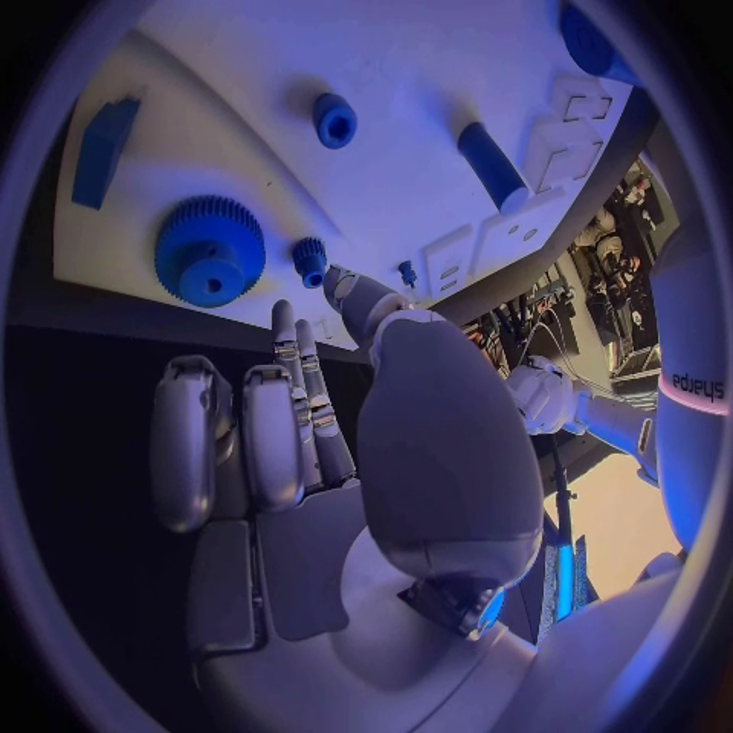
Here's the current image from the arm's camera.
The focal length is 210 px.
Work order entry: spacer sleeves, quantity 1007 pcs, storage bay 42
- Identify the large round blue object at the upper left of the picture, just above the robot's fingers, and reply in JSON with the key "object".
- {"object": "gear"}
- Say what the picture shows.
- A grey robotic hand reaches toward a white board holding blue gears and other blue parts, with another robotic arm and a cluttered area in the background.
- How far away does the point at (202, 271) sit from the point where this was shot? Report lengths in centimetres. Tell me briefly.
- The distance between the lens and the point at (202, 271) is 7.7 centimetres.
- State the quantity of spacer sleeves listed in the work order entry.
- The work order lists 1007 pcs of spacer sleeves.
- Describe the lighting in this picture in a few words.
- Dim, with a blue-purple tint
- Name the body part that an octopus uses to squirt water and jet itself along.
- An octopus uses its siphon to squirt water and jet itself along.
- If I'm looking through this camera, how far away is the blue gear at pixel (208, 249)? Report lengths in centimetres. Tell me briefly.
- The blue gear at pixel (208, 249) lies at roughly 7.4 centimetres from the camera.
